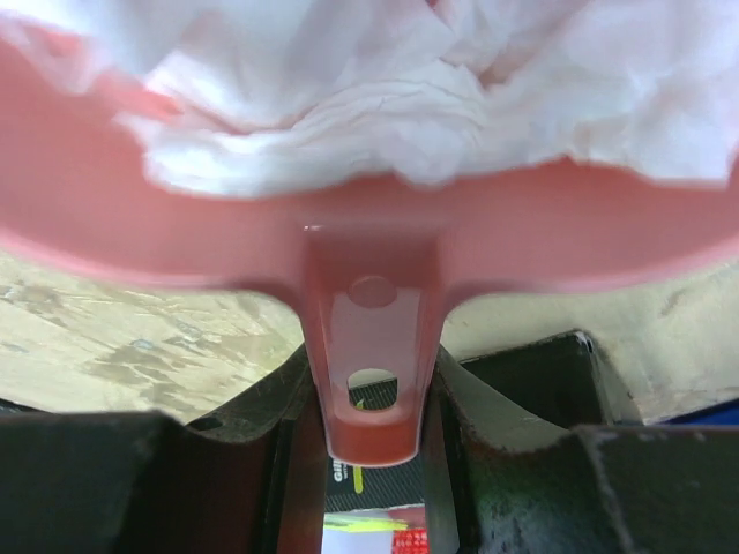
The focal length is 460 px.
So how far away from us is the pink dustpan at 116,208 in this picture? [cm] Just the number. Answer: 7.5
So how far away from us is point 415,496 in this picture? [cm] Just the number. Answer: 16.4
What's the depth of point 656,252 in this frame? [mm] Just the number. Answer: 74
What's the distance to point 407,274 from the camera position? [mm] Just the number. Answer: 91
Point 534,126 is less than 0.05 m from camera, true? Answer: No
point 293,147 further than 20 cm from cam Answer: No
